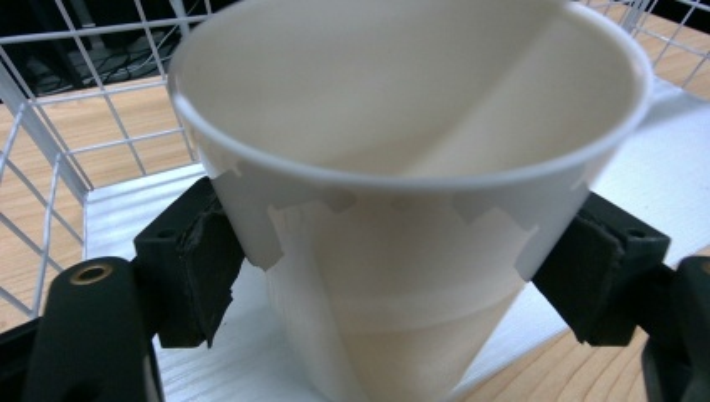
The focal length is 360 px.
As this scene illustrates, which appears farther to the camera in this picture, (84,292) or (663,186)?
(663,186)

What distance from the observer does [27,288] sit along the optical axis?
15.7cm

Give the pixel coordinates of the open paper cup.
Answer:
[402, 208]

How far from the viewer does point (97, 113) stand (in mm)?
239

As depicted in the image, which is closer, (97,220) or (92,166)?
(97,220)

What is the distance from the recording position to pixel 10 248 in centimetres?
17.0

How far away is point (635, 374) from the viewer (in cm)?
14.2

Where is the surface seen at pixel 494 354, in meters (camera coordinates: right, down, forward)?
(0.050, 0.055, 0.130)

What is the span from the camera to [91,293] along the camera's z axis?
2.44 inches

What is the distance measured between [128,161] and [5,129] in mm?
94

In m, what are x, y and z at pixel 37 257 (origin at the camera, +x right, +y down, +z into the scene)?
(-0.148, 0.026, 0.167)

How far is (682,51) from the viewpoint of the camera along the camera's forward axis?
32.8 centimetres

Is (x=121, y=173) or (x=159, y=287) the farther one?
(x=121, y=173)

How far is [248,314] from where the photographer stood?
14.0 cm

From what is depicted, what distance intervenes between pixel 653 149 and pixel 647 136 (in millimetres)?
14

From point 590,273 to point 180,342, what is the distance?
0.088 m

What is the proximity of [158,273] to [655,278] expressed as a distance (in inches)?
3.88

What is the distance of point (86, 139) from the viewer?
220 millimetres
